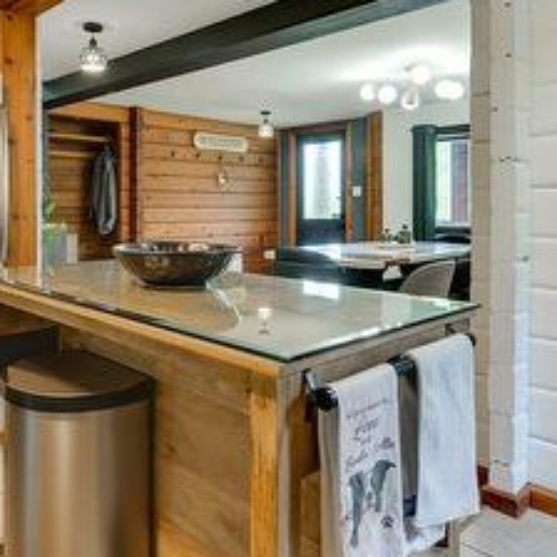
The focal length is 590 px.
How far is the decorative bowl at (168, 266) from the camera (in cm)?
156.0
